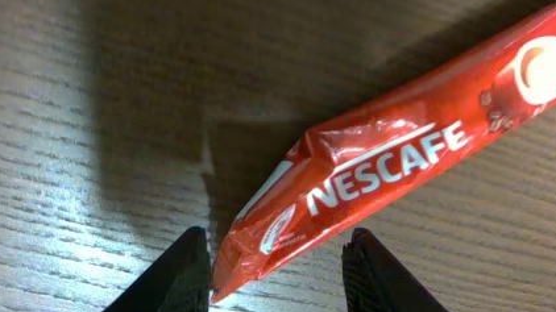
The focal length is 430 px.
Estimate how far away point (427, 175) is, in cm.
11.4
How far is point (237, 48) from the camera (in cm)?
11.2
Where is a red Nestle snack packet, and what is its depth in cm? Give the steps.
Location: (373, 153)
Edges: (426, 75), (470, 153)
Size in the image = sqrt((470 - 426)**2 + (153 - 75)**2) = 90 px
Real size ~ 2.4 cm
Depth = focal length * real size / size in the image = 430 * 2.4 / 90 = 11.5 cm
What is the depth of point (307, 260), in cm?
12.8
